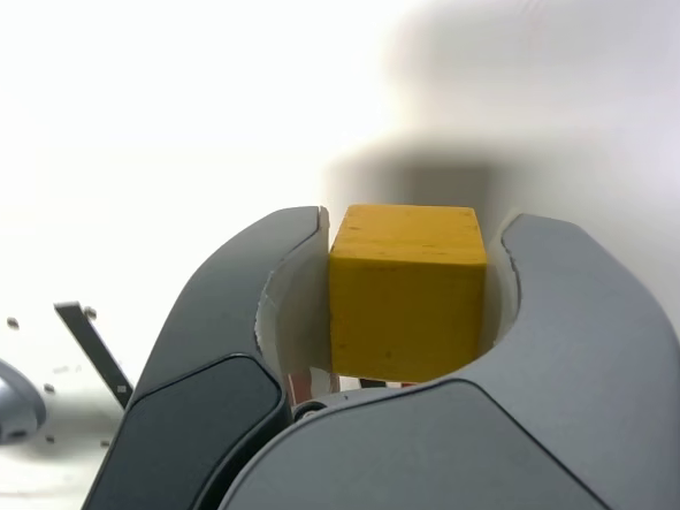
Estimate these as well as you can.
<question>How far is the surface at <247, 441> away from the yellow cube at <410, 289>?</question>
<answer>about 0.059 m</answer>
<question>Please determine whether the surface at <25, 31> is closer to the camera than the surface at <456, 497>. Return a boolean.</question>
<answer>false</answer>
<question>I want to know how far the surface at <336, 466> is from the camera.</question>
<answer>about 0.054 m</answer>
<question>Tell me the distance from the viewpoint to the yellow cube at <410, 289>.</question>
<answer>about 0.110 m</answer>
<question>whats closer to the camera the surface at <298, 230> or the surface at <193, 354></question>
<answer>the surface at <193, 354></answer>
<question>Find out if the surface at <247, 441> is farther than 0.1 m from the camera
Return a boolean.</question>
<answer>false</answer>
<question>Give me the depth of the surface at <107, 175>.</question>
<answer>about 0.237 m</answer>
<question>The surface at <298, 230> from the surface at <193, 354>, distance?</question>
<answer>about 0.040 m</answer>
